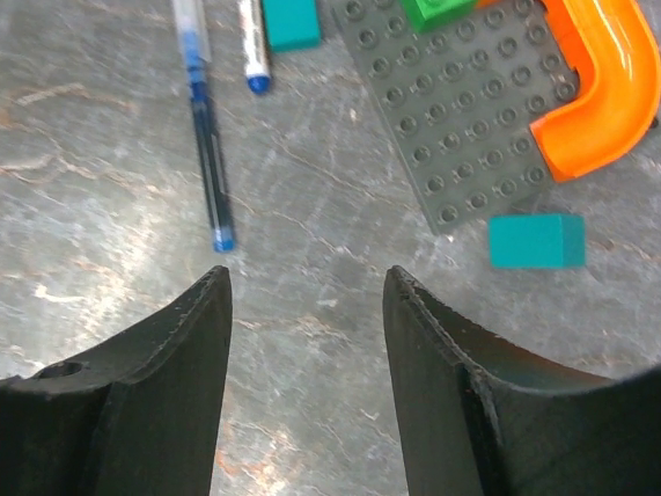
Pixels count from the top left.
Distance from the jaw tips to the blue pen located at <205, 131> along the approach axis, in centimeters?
Still 10.8 centimeters.
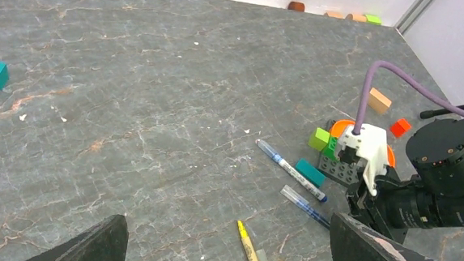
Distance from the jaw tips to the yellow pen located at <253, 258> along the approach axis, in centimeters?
Still 12.1 centimeters.
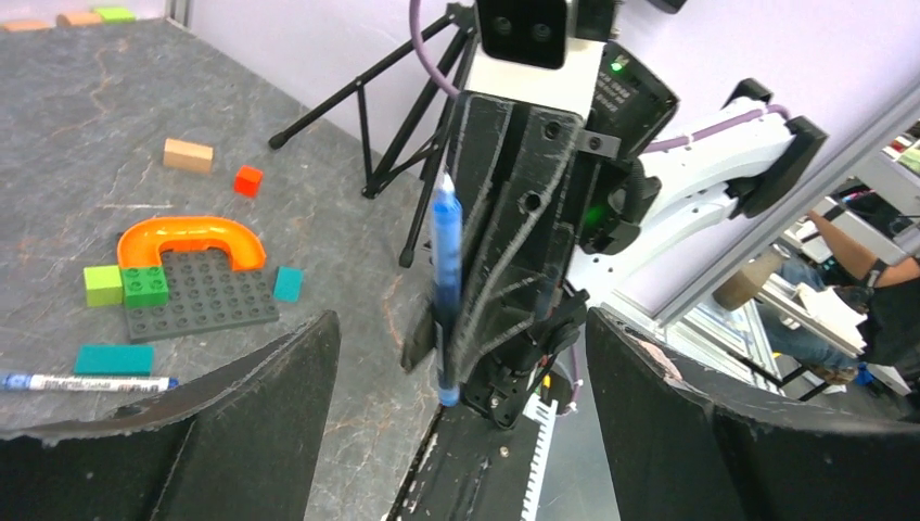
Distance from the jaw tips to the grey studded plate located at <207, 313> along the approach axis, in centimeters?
Still 16.5 centimeters.
